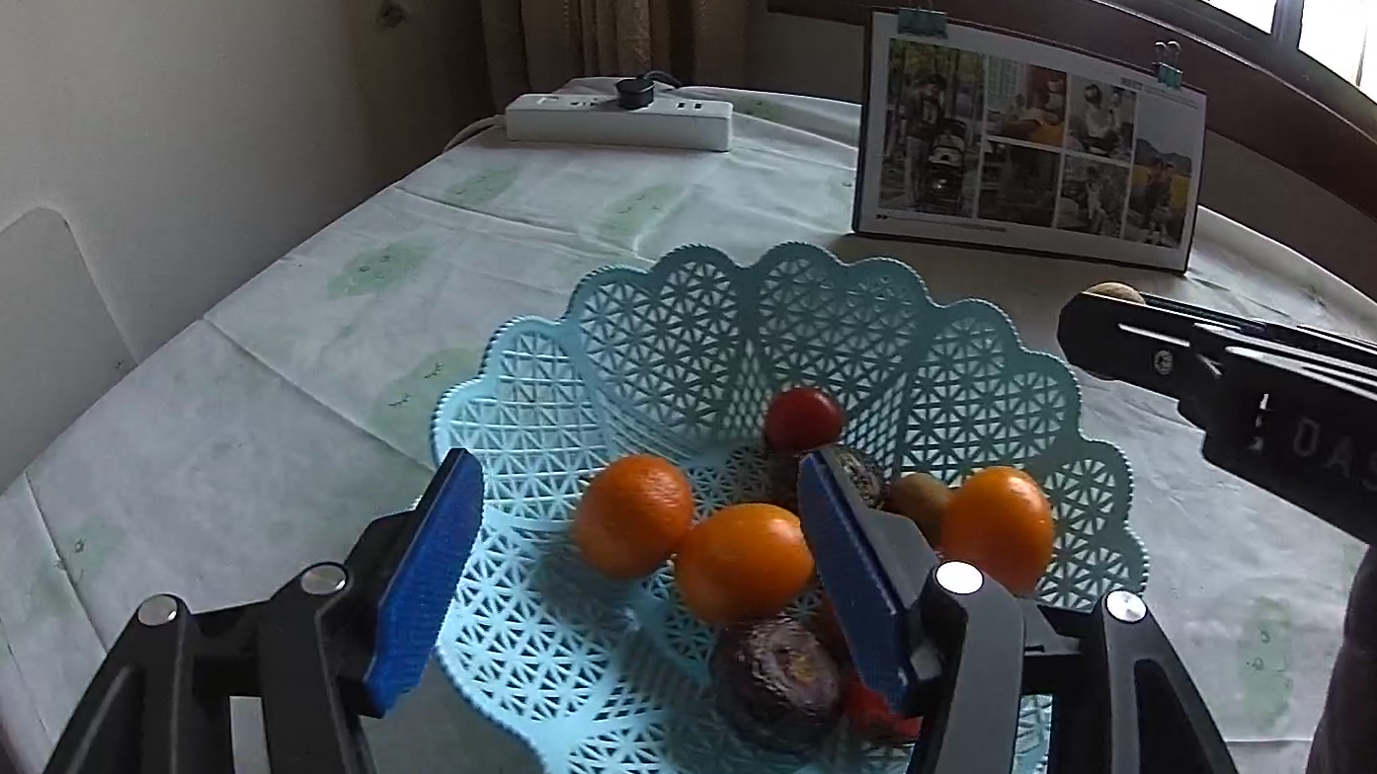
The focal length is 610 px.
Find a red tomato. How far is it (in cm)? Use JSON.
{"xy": [803, 419], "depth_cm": 20.9}
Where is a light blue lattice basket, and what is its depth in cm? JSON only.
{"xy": [667, 360], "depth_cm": 23.7}
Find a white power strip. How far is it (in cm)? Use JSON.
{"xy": [590, 120], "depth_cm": 47.5}
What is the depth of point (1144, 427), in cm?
21.9
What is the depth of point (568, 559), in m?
0.180
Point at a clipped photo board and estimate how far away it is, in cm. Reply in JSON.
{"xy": [990, 138], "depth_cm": 32.7}
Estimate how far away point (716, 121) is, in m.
0.458
